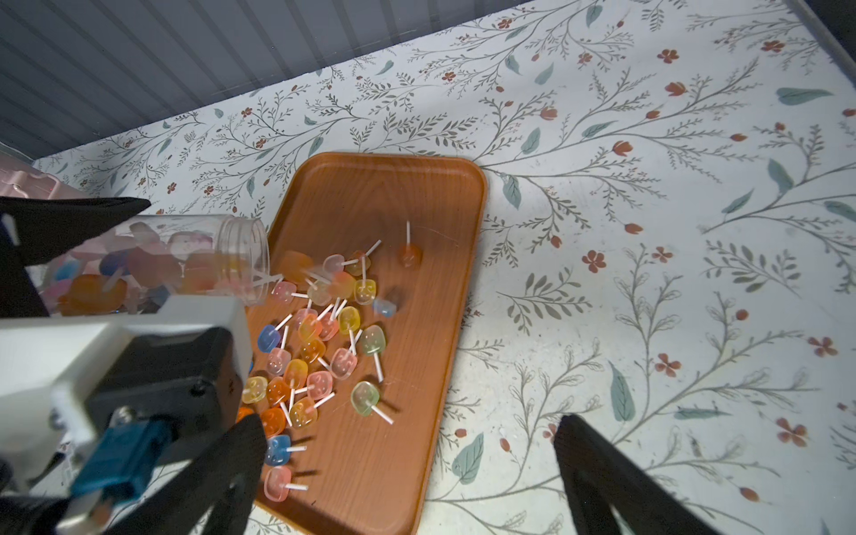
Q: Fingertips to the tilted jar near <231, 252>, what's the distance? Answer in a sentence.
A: The tilted jar near <231, 252> is 134 mm away.
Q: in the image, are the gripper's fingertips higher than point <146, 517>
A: Yes.
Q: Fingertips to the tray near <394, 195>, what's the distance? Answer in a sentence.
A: The tray near <394, 195> is 245 mm away.
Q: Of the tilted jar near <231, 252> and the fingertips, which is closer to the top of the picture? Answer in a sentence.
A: The tilted jar near <231, 252> is closer to the top edge than the fingertips.
